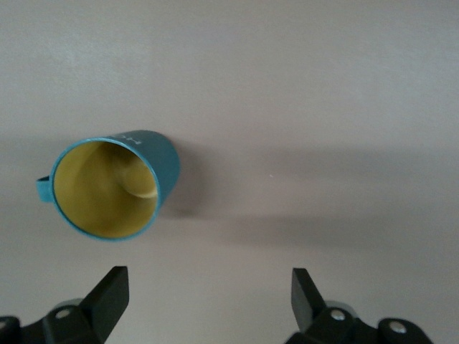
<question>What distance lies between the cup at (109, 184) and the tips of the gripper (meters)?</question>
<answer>0.174</answer>
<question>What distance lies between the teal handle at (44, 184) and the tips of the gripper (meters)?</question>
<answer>0.168</answer>
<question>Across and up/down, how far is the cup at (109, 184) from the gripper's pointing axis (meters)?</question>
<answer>left 0.114, up 0.034</answer>
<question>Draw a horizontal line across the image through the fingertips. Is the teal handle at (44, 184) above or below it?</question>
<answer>above</answer>
